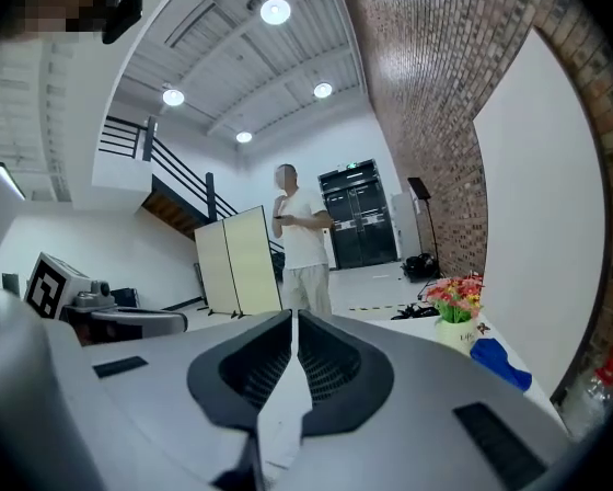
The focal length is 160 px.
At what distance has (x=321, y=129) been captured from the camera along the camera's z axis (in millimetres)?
5011

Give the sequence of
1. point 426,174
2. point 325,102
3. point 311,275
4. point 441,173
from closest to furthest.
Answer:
point 311,275 → point 441,173 → point 426,174 → point 325,102

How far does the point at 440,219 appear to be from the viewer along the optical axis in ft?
7.138

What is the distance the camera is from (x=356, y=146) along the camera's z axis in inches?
185.87

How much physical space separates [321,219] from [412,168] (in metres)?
2.852

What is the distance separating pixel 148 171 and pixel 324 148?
506.5cm

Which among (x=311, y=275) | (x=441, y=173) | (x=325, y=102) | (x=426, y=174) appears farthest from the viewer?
(x=325, y=102)

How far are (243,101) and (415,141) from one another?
16.288ft

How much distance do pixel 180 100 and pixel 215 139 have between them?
2514 millimetres

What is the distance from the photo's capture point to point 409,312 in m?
1.704

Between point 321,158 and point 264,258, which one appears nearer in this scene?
point 264,258

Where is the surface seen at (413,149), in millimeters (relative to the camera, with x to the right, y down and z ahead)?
(1977, -1694, 2443)

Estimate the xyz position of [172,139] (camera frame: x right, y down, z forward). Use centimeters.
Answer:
(-392.9, -304.9, 338.3)

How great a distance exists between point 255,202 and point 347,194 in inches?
140.00

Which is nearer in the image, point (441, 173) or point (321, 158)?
point (441, 173)

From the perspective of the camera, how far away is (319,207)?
1391 millimetres

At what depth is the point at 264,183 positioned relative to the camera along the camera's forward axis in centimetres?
604.0

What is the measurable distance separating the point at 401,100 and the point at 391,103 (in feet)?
2.308

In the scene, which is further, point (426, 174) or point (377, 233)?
point (377, 233)

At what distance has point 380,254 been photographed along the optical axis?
4943 millimetres

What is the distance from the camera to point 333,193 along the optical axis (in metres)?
5.305

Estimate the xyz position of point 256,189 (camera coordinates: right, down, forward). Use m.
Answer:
(-1.992, -2.252, 6.175)

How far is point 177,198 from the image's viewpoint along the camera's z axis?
286.0cm
